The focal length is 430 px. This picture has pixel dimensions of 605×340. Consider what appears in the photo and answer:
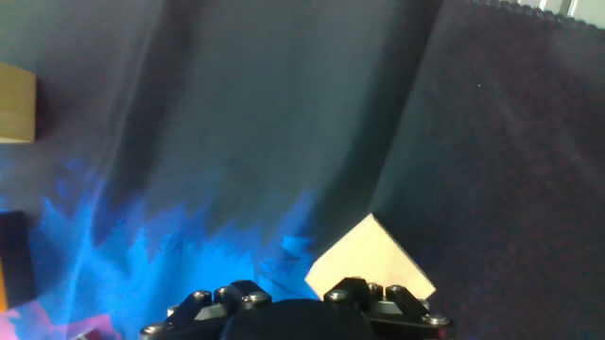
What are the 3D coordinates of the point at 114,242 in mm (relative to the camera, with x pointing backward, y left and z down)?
(-356, 158, 64)

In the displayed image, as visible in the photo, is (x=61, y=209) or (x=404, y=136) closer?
(x=404, y=136)

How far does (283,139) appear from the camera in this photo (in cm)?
34.4

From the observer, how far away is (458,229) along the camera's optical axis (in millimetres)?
326

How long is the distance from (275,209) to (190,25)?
6.63 inches

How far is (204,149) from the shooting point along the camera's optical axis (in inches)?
13.82

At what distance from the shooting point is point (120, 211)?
357mm

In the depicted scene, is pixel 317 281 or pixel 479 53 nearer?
pixel 317 281

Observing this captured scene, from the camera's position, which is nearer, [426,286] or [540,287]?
[426,286]

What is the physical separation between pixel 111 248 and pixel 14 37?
0.21m

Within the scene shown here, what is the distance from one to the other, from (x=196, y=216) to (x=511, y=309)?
254mm

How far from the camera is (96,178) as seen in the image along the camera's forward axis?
1.182 ft

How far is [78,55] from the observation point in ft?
1.20

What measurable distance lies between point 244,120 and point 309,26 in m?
0.09

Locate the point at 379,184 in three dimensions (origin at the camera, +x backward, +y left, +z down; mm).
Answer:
(-334, -58, 15)

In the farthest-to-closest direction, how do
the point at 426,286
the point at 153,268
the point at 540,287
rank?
the point at 153,268, the point at 540,287, the point at 426,286

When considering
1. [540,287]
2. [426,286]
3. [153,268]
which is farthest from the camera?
[153,268]

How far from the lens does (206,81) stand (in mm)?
353

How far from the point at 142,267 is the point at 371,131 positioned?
21.8cm

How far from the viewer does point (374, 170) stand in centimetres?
33.5

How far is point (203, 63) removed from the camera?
1.160 feet

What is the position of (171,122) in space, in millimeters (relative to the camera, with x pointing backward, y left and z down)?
(-355, 111, -36)

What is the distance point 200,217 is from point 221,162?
0.157ft
